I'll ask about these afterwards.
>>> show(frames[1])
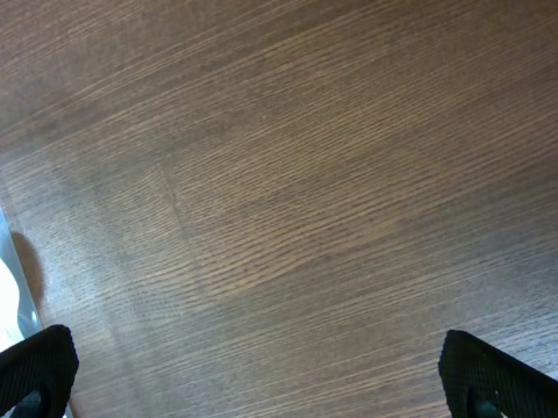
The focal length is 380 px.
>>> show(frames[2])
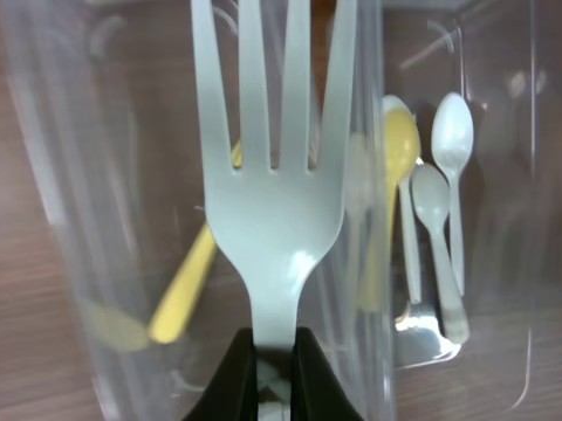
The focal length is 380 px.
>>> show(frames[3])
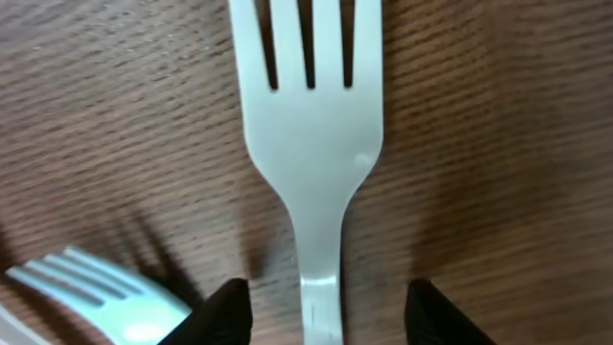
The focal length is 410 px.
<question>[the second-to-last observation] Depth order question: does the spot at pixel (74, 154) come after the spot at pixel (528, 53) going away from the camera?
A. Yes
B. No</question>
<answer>B.</answer>
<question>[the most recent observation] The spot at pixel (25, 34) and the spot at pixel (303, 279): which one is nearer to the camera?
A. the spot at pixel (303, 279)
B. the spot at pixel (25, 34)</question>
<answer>B.</answer>
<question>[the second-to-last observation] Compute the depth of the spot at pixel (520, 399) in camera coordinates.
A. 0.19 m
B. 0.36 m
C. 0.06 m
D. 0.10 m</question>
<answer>B.</answer>
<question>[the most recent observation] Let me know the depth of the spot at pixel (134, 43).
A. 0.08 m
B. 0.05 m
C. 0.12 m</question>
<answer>A.</answer>
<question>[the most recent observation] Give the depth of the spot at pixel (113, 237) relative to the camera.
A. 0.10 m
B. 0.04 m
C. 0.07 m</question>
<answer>A.</answer>
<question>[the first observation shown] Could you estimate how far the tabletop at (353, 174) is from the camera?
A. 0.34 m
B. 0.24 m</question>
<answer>B.</answer>
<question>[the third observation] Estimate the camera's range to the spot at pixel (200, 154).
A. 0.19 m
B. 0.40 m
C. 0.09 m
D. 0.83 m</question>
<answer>C.</answer>
